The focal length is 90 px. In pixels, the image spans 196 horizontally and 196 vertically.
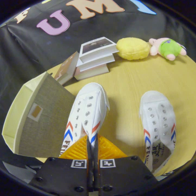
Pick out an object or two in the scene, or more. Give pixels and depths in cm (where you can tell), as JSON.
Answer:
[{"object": "white canvas shoe", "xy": [89, 107]}, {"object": "wooden table", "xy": [134, 79], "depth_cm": 29.4}, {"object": "storage box", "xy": [44, 122], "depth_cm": 19.3}, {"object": "yellow plush cushion", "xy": [132, 48], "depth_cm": 29.5}]

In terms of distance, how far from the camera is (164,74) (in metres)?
0.253

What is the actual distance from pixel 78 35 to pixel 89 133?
2.824 ft

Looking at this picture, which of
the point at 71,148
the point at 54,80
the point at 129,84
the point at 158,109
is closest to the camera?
the point at 71,148

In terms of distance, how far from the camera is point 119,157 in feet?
0.253

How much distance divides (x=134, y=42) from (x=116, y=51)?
98mm

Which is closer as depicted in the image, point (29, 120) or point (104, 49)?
point (29, 120)

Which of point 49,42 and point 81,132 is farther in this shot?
point 49,42

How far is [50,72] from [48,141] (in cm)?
71.2

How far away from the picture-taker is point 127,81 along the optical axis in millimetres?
302

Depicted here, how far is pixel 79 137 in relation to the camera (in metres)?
0.129

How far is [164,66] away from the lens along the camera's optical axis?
27.1 centimetres

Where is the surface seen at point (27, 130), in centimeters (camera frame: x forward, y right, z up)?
(14.0, -15.5, -8.1)

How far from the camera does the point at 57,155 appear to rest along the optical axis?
192 millimetres

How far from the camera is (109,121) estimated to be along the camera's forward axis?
0.244m

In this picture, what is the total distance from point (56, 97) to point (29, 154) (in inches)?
8.07

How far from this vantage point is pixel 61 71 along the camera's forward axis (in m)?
0.448

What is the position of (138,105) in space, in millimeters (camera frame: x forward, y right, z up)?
(238, 116, -22)
